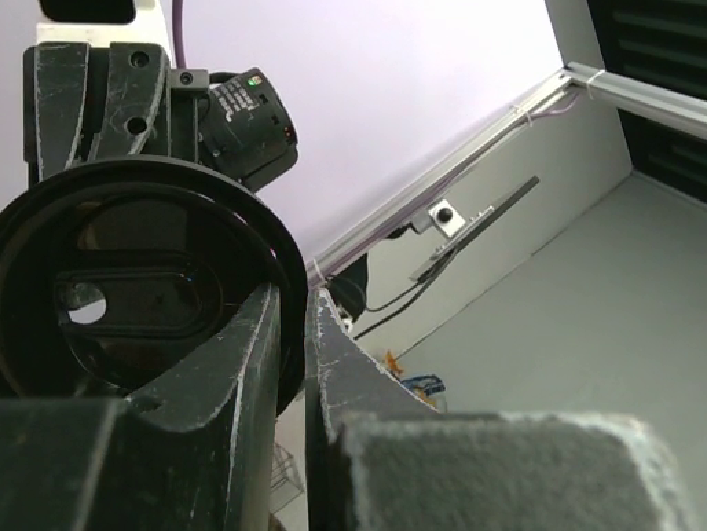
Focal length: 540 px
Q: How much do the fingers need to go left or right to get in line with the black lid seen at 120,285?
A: Left: 4.7 cm
